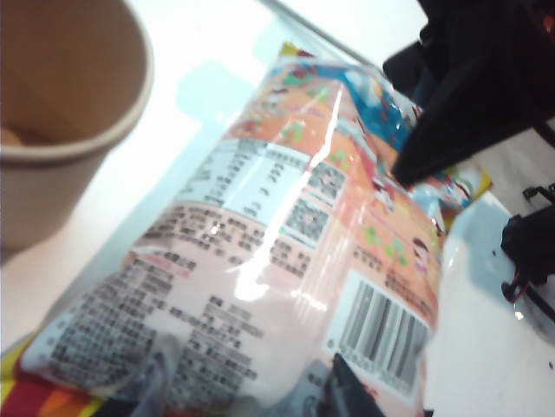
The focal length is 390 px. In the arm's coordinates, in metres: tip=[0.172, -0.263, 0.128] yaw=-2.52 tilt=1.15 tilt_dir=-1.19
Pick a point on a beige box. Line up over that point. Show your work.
Beige box: at (61, 104)
Spot straight below the gripper: (246, 367)
Offset right in the picture ≈ -0.069 m
Offset up in the picture ≈ 0.103 m
Picture right, in the arm's axes = (cos(yaw), sin(yaw)) = (cos(-2.52), sin(-2.52)) = (-0.813, -0.582)
Picture up, in the arm's axes = (-sin(yaw), cos(yaw)) = (0.582, -0.813)
Move = offset right × picture right + offset up × picture up = -0.069 × (-0.813, -0.582) + 0.103 × (0.582, -0.813) = (0.116, -0.044) m
Goal = tip + move = (0.172, -0.263) + (0.116, -0.044) = (0.288, -0.307) m
Distance to move = √(0.116² + (-0.044)²) = 0.124 m
Lined up before moving (within 0.02 m)? 0.124 ≥ 0.02, so no
